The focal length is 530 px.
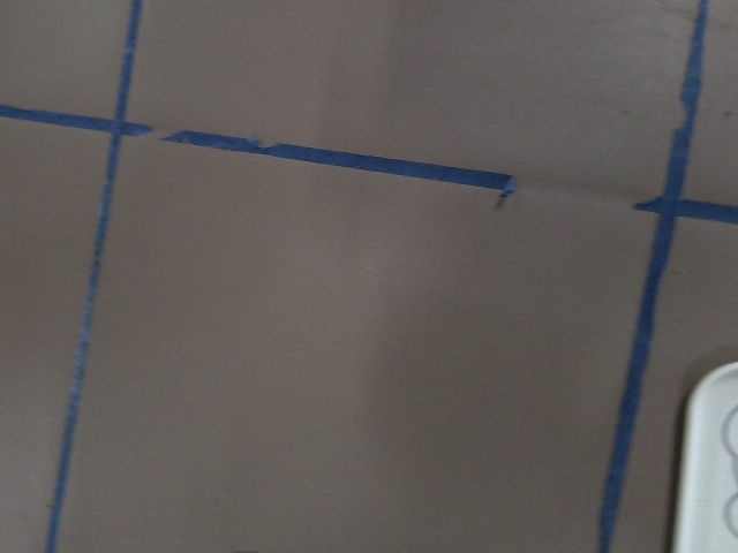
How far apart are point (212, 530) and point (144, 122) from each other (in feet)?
1.029

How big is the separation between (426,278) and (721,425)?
18.9cm

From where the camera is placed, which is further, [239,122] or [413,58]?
[239,122]

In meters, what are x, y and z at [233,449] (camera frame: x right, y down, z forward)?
(-0.100, 0.128, 0.390)

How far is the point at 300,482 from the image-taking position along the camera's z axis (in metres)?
0.374

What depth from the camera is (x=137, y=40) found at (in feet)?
1.366

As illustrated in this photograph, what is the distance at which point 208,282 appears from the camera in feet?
1.301

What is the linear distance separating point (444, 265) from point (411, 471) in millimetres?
138

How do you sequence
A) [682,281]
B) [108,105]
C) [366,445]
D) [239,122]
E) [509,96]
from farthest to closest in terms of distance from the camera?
[108,105] > [239,122] > [366,445] > [509,96] > [682,281]

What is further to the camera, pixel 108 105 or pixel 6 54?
pixel 6 54

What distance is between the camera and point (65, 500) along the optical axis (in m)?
0.430

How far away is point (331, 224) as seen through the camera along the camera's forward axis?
1.215 feet

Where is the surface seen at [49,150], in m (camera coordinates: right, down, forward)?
(-0.265, -0.103, 0.439)

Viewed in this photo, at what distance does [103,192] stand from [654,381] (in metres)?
0.415

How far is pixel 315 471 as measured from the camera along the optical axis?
14.62 inches

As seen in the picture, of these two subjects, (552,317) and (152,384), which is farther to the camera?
(152,384)

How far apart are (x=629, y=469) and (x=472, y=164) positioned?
20.9 cm

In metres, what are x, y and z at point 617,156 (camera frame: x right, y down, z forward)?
(0.149, -0.072, 0.320)

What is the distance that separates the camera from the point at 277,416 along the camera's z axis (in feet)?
1.247

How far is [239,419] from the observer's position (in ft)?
1.274

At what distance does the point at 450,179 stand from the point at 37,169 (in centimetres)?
34.3

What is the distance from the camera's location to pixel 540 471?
12.99 inches

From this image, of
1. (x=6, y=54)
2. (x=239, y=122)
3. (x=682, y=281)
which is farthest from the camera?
(x=6, y=54)
